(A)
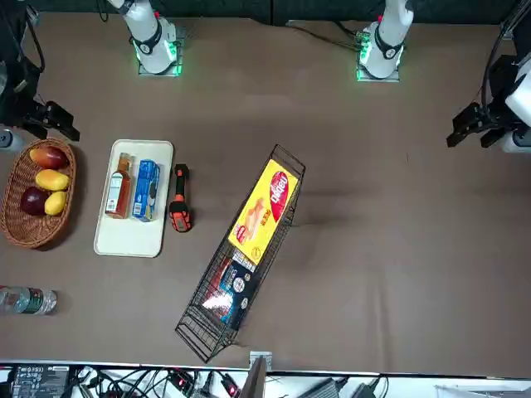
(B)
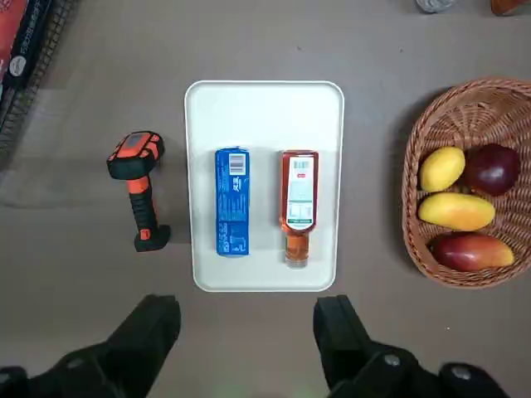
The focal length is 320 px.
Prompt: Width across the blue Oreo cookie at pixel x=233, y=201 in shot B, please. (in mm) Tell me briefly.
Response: 52 mm or so.

